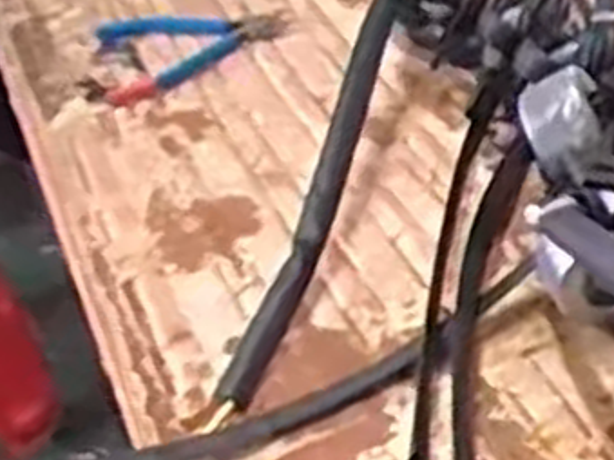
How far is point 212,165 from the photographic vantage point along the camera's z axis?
0.847 metres

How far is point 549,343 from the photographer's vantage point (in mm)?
642

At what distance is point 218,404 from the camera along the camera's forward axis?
65.3cm

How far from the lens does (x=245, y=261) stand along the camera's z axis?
29.71 inches

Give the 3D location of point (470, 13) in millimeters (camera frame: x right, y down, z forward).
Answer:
(105, -141, 844)

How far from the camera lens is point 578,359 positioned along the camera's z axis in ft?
2.061

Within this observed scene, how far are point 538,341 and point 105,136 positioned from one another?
0.380 m

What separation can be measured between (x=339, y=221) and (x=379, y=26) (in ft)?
0.472

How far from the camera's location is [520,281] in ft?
2.204

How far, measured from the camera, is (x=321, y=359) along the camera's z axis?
2.197 ft

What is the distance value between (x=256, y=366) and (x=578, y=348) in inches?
6.39

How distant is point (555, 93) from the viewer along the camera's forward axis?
0.687 metres

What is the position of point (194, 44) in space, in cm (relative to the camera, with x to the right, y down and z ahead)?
(-8.1, -13.7, 98.8)

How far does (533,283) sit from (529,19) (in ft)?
0.612

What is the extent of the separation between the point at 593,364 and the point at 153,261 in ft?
0.906

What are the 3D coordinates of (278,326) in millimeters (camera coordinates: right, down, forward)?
(-14, 50, 687)

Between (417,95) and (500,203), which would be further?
(417,95)

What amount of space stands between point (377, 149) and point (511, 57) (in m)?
0.102

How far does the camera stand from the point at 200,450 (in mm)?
629
